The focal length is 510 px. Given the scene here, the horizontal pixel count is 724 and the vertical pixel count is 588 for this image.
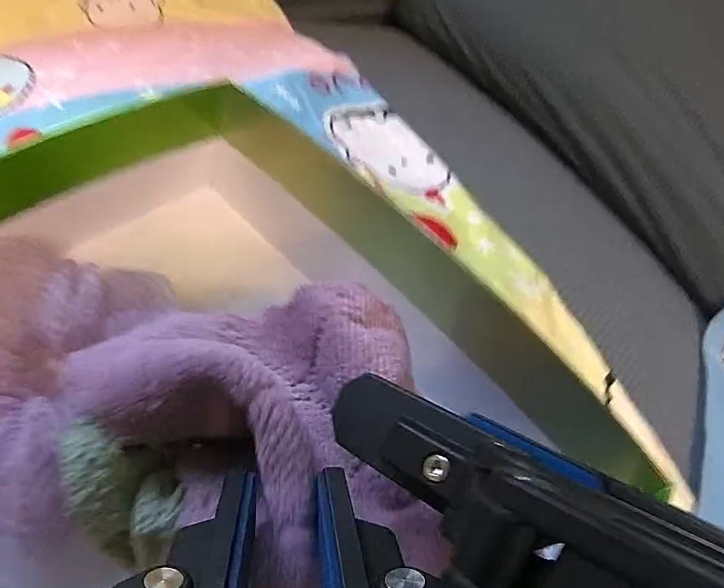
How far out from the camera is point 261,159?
23.7 centimetres

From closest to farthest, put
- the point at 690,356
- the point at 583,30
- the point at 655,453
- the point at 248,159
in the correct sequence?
1. the point at 248,159
2. the point at 655,453
3. the point at 690,356
4. the point at 583,30

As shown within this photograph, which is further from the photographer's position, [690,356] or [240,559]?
[690,356]

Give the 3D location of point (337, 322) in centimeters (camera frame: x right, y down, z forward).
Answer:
(-0.7, 0.8, 13.5)

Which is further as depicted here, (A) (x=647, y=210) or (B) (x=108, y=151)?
(A) (x=647, y=210)

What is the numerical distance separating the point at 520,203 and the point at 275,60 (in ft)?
0.790

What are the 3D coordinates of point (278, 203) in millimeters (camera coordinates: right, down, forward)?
(-40, -44, 245)

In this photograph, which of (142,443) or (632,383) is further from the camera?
(632,383)

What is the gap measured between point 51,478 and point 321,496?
0.079 metres

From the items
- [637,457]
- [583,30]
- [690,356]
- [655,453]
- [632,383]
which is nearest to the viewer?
[637,457]

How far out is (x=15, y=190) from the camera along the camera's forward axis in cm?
16.5

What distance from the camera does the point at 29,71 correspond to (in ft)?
0.952

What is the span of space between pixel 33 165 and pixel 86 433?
115 millimetres

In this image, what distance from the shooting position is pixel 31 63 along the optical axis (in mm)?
296

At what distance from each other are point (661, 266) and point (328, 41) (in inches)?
17.07

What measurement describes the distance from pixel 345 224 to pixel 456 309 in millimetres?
61

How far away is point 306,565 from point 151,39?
419 mm

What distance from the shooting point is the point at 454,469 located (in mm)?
86

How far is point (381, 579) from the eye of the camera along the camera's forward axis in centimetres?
7.5

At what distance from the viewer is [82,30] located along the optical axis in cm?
35.0

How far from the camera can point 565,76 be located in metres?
0.505

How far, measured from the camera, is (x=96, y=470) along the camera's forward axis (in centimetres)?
11.3

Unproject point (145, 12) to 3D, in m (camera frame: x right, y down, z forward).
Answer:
(-0.186, -0.266, 0.391)
